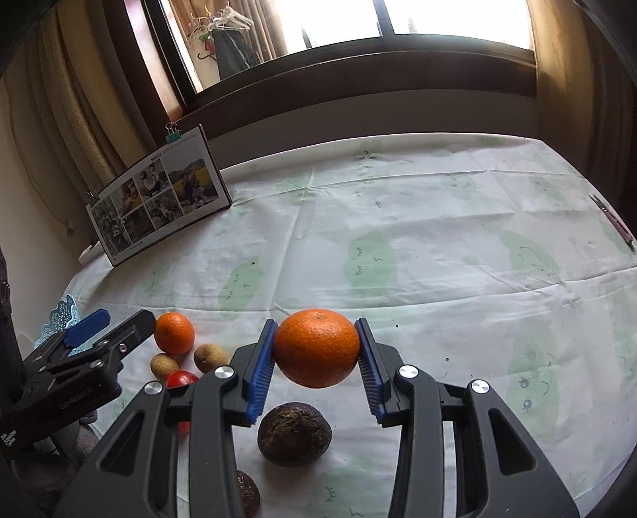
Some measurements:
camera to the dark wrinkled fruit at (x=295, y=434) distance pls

10.5cm

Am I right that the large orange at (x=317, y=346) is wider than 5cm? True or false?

False

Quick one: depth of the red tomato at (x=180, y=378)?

14.5cm

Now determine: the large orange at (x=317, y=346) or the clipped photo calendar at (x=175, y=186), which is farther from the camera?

The clipped photo calendar

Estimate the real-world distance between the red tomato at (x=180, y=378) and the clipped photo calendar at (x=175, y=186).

30.6cm

